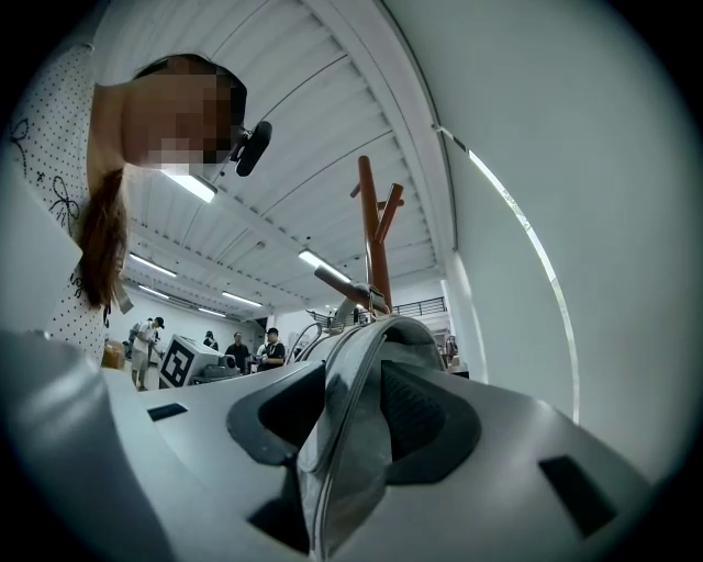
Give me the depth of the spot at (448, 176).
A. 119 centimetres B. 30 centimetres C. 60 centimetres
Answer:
A
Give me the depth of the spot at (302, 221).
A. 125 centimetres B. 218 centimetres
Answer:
B
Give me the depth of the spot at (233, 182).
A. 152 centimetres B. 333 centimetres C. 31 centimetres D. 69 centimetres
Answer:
A
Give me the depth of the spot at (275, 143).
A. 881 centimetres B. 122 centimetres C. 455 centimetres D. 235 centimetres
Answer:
B
